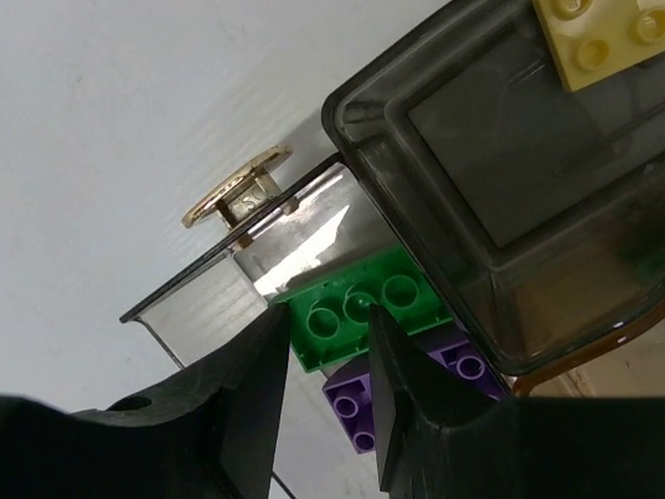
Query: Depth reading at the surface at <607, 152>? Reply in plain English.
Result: Depth: 157 mm.
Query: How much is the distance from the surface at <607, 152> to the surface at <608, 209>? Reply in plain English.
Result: It's about 19 mm.
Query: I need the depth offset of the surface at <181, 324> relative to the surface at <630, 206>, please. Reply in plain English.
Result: The surface at <181, 324> sits 56 mm further back.
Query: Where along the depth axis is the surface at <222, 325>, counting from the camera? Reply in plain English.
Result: About 209 mm.
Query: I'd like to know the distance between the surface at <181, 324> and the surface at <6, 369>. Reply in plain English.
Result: About 107 mm, straight-line.
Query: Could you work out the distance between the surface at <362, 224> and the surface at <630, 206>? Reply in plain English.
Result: Somewhere around 91 mm.
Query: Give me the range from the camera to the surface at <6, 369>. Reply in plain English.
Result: Around 247 mm.
